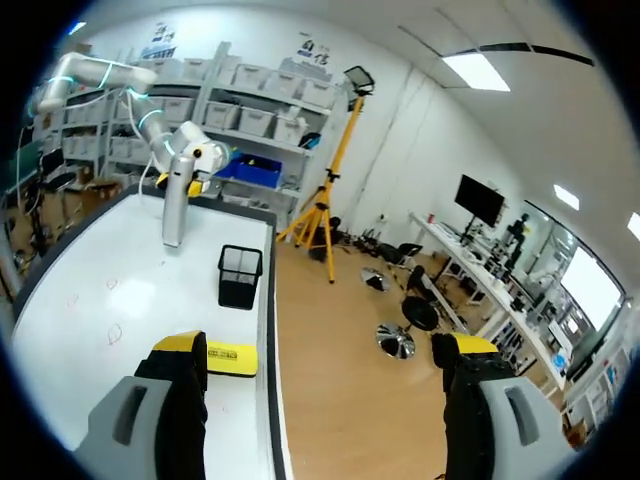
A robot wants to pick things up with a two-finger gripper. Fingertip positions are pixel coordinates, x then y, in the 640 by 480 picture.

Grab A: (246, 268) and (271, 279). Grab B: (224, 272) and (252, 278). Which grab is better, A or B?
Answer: A

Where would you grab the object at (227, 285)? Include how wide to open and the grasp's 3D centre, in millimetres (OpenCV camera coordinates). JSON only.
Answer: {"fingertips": [[215, 270], [262, 280]], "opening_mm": 90, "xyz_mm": [-157, 56, 359]}

